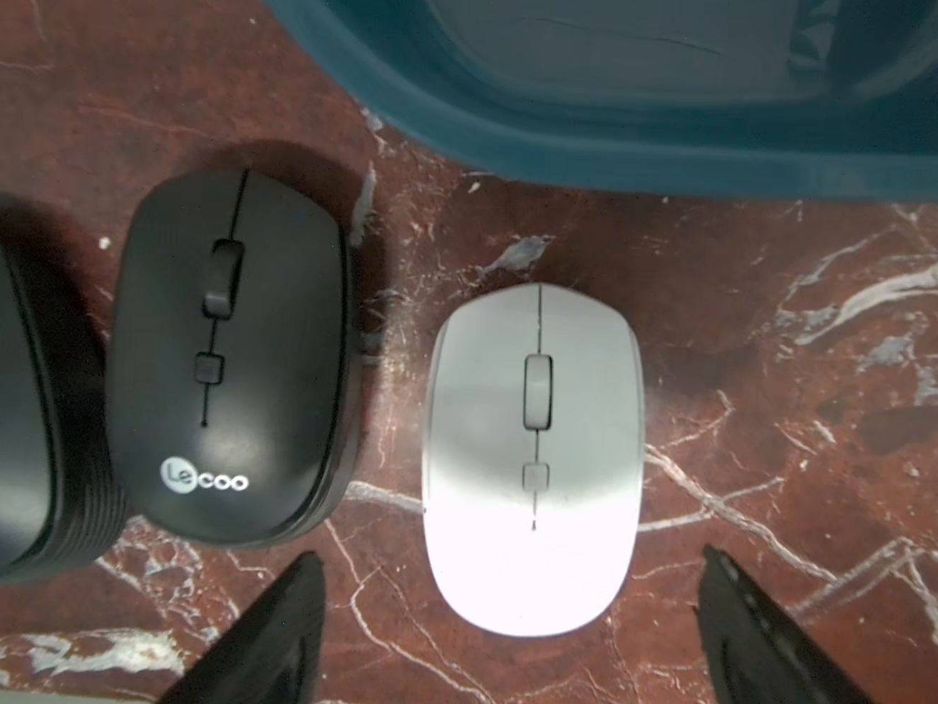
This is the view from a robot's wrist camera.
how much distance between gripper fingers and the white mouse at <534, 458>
0.03 metres
